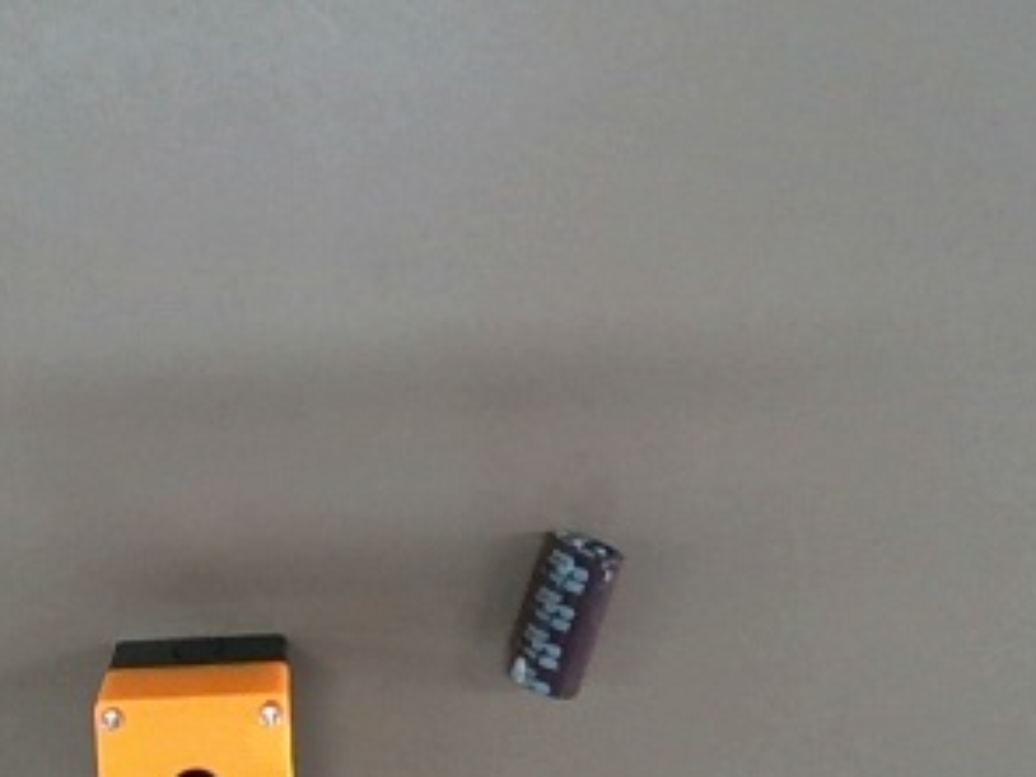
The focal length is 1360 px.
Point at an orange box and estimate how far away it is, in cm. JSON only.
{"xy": [194, 712], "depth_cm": 50.2}
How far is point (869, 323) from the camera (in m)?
0.549
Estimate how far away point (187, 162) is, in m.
0.524
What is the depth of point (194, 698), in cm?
50.2
